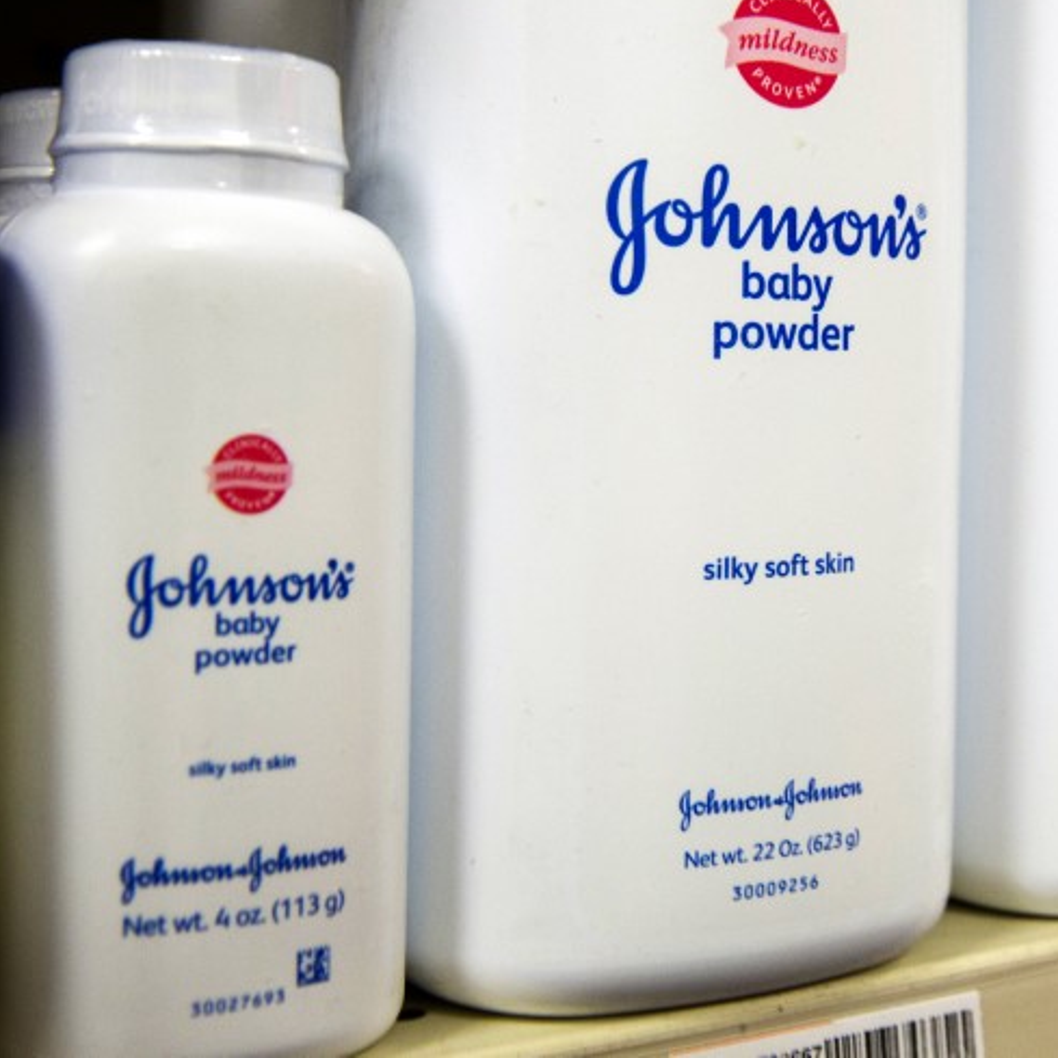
Q: wondering how long the white bottle cap at 200,102 is
Measure in meters.
A: 0.038
Q: Estimate depth: the price tag at 873,1035. Measure in meters.
A: 0.437
Q: Checking: how far is the clinically proven mildness logo at 786,44 from my camera right now? Measure in meters.
A: 0.429
